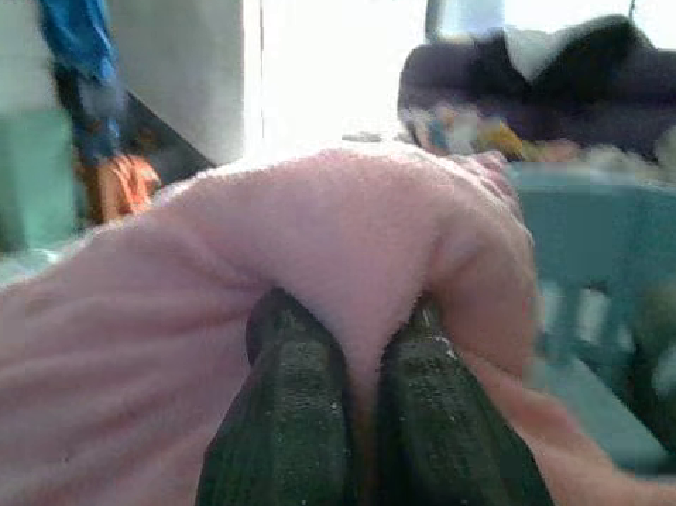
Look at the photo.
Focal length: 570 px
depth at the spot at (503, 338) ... 10.7 cm
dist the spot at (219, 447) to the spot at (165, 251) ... 5.8 cm
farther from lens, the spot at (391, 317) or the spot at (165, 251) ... the spot at (165, 251)
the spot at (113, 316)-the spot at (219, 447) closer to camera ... the spot at (219, 447)
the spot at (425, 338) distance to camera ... 7.5 cm
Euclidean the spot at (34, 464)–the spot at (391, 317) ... 6.6 cm
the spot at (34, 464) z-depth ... 9.3 cm
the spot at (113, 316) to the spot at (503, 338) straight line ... 7.4 cm
